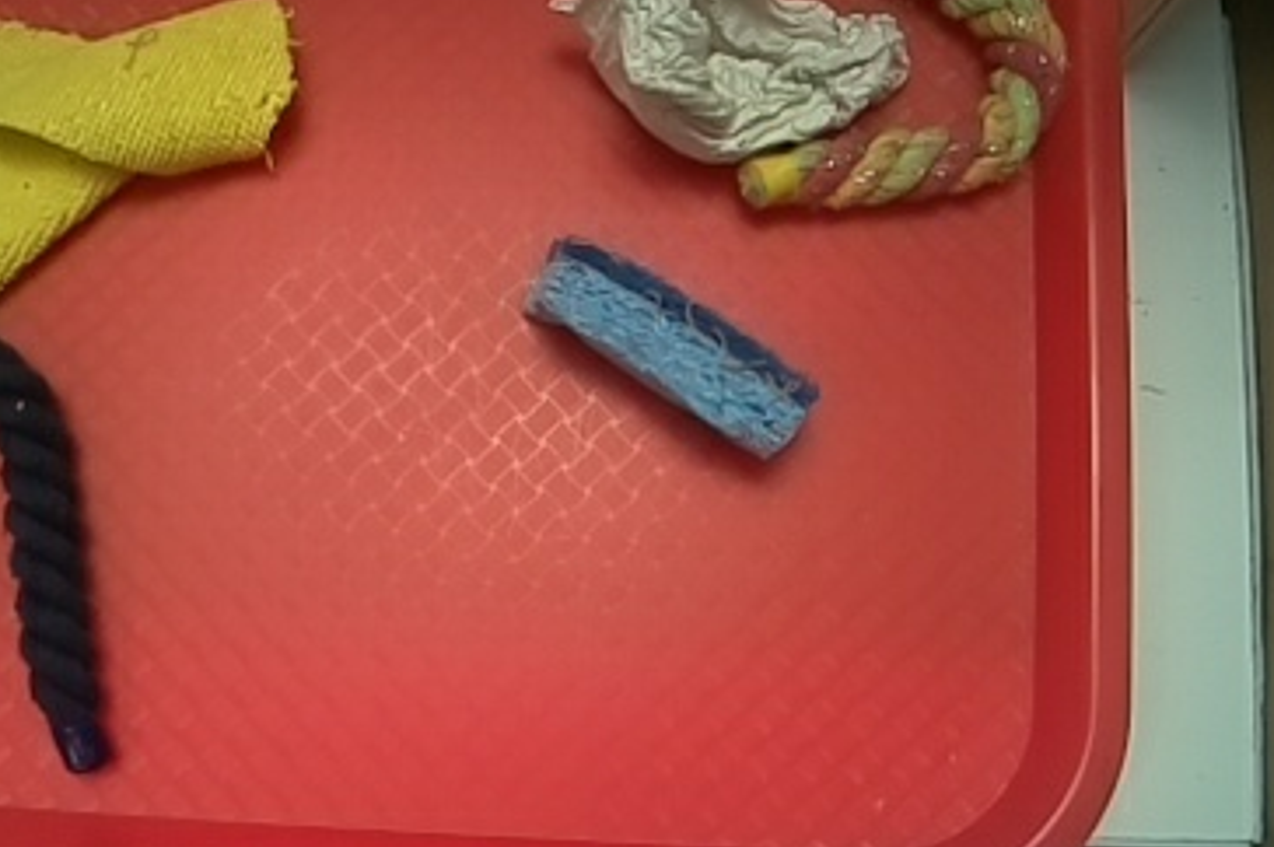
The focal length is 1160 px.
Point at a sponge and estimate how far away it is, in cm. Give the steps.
Location: (677, 348)
Edges: (544, 265), (802, 427)
Apparent span = sqrt((802 - 544)**2 + (427 - 265)**2) = 305 px
Physical span ~ 7.2 cm
Distance from the camera = focal length * physical span / apparent span = 1160 * 7.2 / 305 = 27.4 cm
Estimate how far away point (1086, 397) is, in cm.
27.1
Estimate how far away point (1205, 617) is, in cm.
28.2
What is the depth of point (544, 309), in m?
0.277
